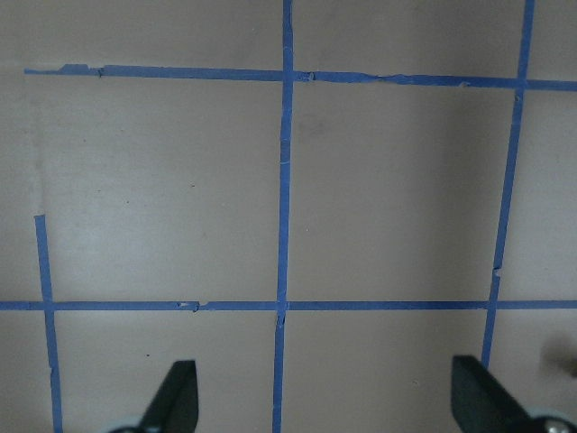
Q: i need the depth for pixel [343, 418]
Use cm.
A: 49.3 cm or so.
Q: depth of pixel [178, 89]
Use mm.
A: Depth: 408 mm.
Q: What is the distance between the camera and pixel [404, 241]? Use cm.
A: That's 45.3 cm.
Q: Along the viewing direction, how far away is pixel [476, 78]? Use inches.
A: About 16.6 in.
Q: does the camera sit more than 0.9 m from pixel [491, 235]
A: No.
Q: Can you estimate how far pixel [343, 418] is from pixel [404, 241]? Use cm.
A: Approximately 22.2 cm.
